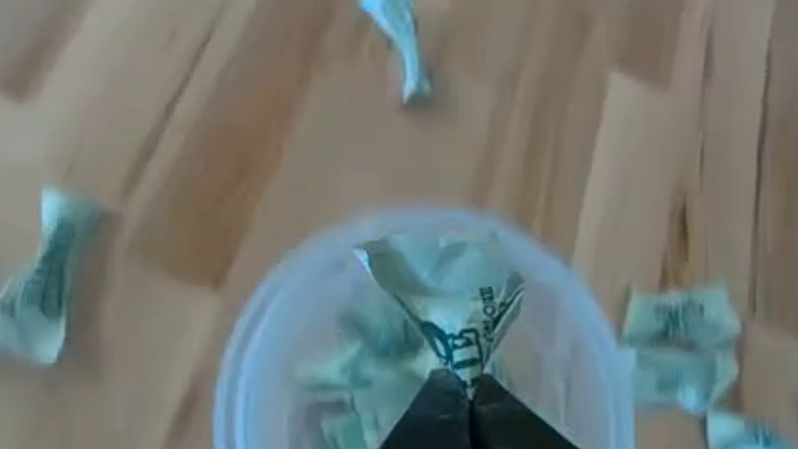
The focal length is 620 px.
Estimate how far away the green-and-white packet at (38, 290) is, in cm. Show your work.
True size ~ 5.9 cm
Edge pixels: (17, 357), (70, 195)
Size in the image = sqrt((70 - 17)**2 + (357 - 195)**2) = 170 px
Depth = focal length * true size / size in the image = 620 * 5.9 / 170 = 21.5 cm
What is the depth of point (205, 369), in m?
0.222
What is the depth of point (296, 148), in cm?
25.3
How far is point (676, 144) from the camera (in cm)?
30.7
